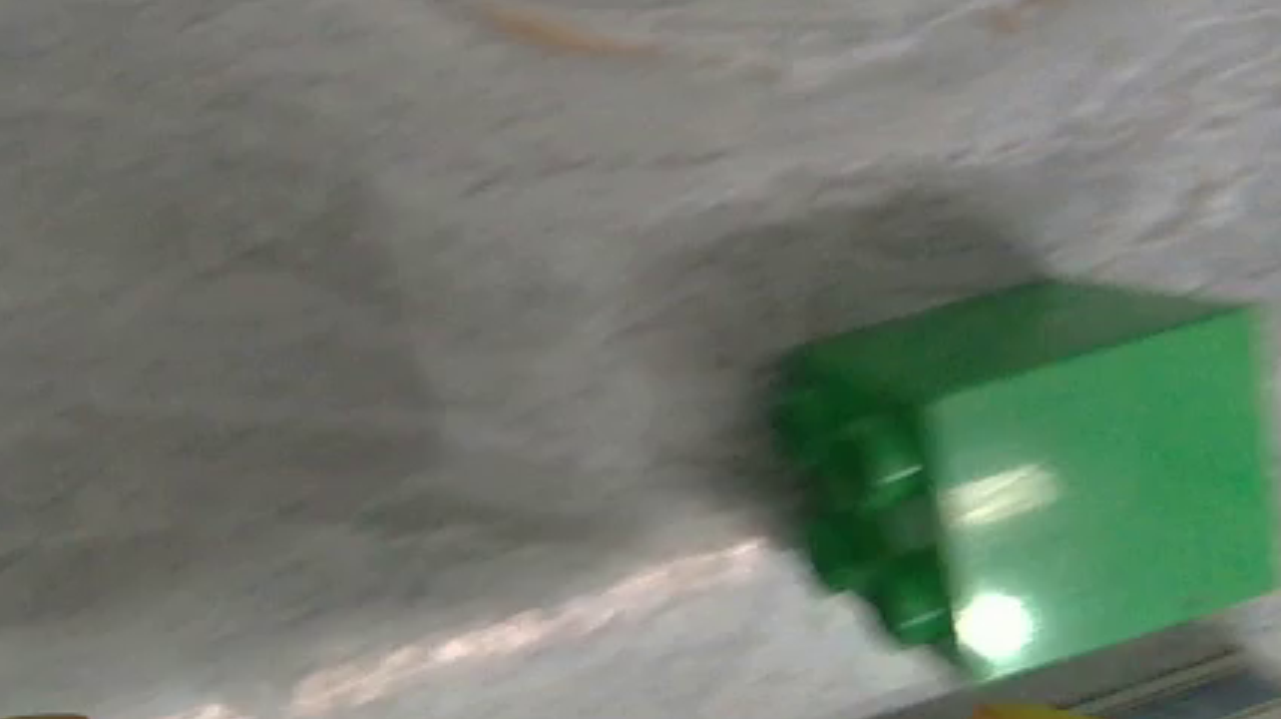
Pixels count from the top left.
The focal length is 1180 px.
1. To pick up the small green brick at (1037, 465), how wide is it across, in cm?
Roughly 4.9 centimeters.
